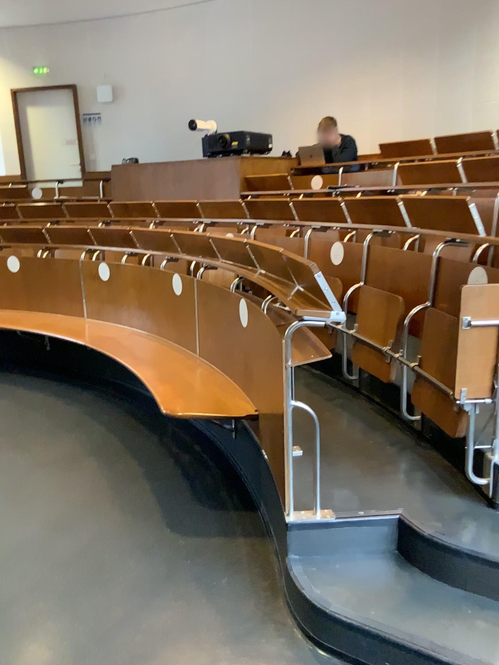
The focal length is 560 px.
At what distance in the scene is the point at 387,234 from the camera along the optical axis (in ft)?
9.93

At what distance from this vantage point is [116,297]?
4400 mm

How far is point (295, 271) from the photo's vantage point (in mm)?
2509

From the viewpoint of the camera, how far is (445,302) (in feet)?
8.31

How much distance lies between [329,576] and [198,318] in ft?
6.10

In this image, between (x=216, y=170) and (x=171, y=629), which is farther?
(x=216, y=170)

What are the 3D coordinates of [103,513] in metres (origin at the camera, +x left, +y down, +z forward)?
(0.70, 0.86, 2.68)

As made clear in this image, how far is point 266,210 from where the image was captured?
4.29 metres

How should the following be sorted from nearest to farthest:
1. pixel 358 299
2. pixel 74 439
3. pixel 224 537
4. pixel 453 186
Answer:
pixel 224 537, pixel 453 186, pixel 358 299, pixel 74 439

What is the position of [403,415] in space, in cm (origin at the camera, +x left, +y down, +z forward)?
(-76, 41, 276)

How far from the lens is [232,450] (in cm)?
298

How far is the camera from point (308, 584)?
191 centimetres

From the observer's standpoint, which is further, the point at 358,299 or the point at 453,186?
the point at 358,299

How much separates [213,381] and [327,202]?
1.51 metres

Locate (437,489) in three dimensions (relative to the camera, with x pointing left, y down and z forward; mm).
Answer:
(-739, 617, 2205)

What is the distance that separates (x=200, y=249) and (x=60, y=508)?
1696 millimetres

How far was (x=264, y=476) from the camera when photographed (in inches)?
107

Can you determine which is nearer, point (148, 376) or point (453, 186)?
point (453, 186)

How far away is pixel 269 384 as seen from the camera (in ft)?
7.86

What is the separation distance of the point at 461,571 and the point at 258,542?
2.83ft

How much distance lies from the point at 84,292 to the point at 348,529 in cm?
328

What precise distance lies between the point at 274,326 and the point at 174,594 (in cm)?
109

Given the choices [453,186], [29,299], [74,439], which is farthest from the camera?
[29,299]
